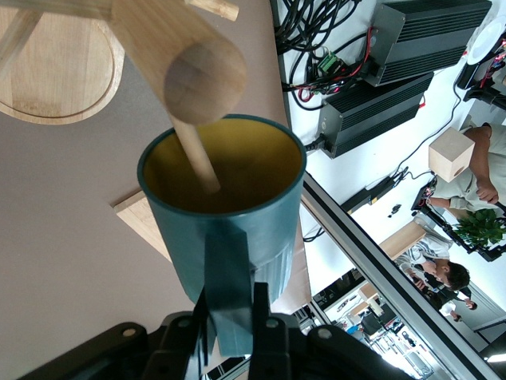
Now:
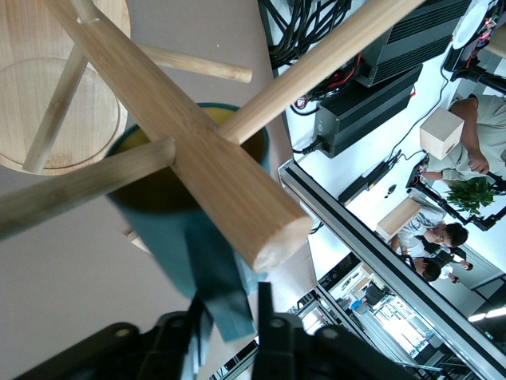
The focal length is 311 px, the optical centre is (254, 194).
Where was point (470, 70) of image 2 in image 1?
[484, 91]
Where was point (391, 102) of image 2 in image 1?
[399, 108]
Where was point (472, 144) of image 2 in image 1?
[483, 172]
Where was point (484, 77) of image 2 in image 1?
[497, 99]
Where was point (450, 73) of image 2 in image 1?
[463, 92]
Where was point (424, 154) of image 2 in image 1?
[432, 176]
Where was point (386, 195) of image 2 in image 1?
[390, 215]
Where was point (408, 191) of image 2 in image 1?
[413, 214]
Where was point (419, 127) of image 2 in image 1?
[428, 145]
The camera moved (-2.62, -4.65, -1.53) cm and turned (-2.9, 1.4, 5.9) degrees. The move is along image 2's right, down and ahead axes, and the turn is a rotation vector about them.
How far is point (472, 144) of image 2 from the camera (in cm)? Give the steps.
Same point in image 1: (483, 172)
Lens distortion: small
Without the rotation = (483, 172) rotated by (2.9, -1.4, -5.9) degrees = (469, 134)
Parallax in y = 134 − 144 = -10 px
Pixels from centre = 134 − 194 = -60 px
Depth = (focal length × move down − pixels from centre × move ahead) / parallax = (311 × (-4.65) − (-60) × (-1.53)) / (-10) = (-1446.15 − 91.8) / (-10) = -1537.95 / (-10) = 153.8 cm
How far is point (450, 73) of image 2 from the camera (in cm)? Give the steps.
Same point in image 1: (463, 92)
Lens distortion: small
Without the rotation = (463, 92) rotated by (2.9, -1.4, -5.9) degrees = (444, 55)
Parallax in y = 55 − 73 = -18 px
Pixels from centre = 55 − 194 = -139 px
Depth = (focal length × move down − pixels from centre × move ahead) / parallax = (311 × (-4.65) − (-139) × (-1.53)) / (-18) = (-1446.15 − 212.67) / (-18) = -1658.82 / (-18) = 92.2 cm
